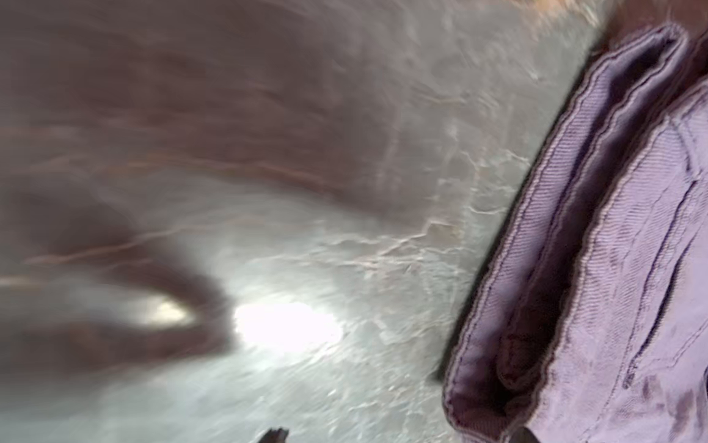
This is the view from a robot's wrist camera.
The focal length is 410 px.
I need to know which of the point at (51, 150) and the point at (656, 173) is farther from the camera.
The point at (656, 173)
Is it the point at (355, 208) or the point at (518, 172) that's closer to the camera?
The point at (355, 208)
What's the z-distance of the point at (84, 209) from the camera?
8.5 cm
